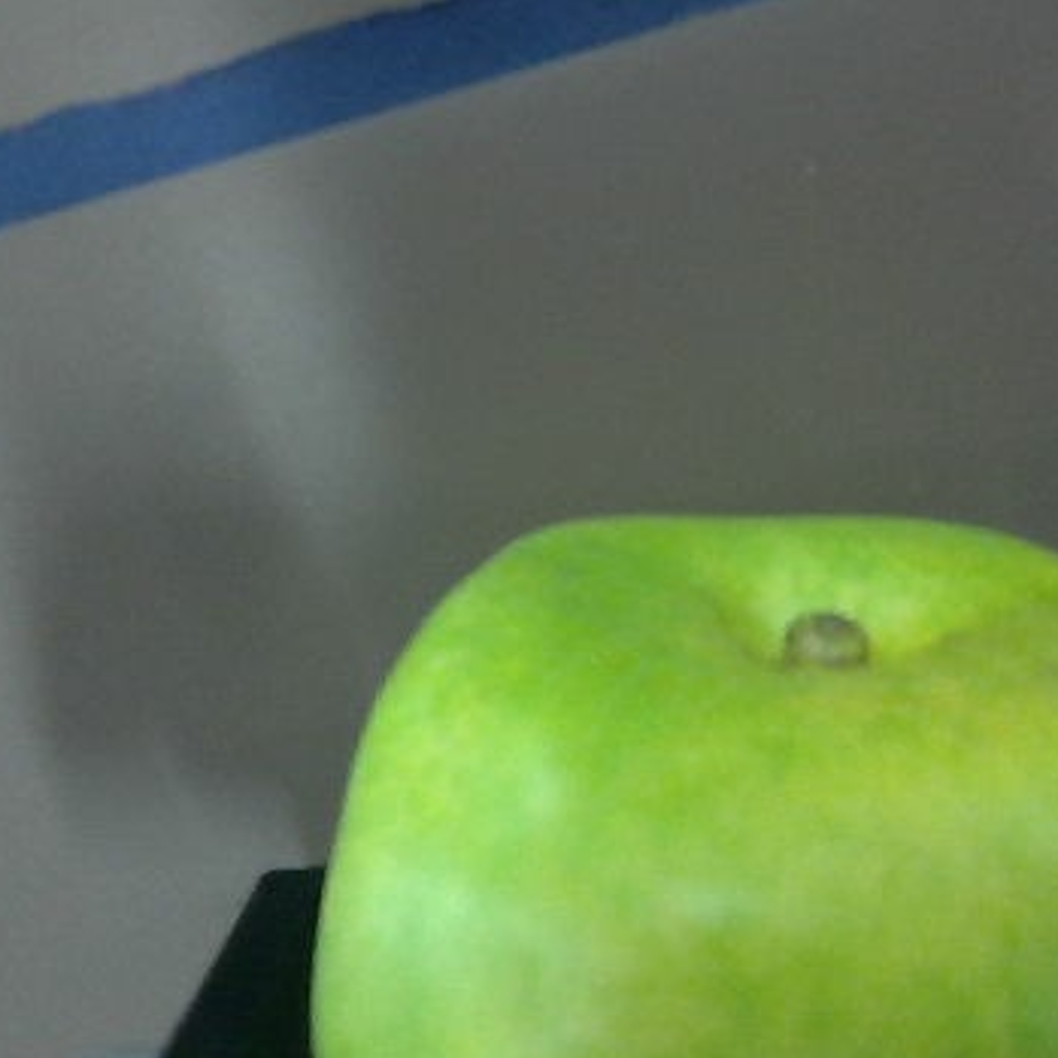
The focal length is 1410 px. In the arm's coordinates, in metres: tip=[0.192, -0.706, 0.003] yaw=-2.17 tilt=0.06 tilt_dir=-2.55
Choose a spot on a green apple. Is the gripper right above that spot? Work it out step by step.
Green apple: at (744, 810)
Where the gripper would land: (750, 870)
Offset right in the picture ≈ -0.007 m
Offset up in the picture ≈ 0.033 m
Picture right, in the arm's axes = (cos(yaw), sin(yaw)) = (cos(-2.17), sin(-2.17)) = (-0.564, -0.826)
Picture up, in the arm's axes = (-sin(yaw), cos(yaw)) = (0.826, -0.564)
Move = offset right × picture right + offset up × picture up = -0.007 × (-0.564, -0.826) + 0.033 × (0.826, -0.564) = (0.031, -0.013) m
Target = tip + move = (0.192, -0.706) + (0.031, -0.013) = (0.223, -0.719) m
Length of the move = √(0.031² + (-0.013)²) = 0.034 m
Lined up (within 0.02 m)? 0.034 ≥ 0.02, so no
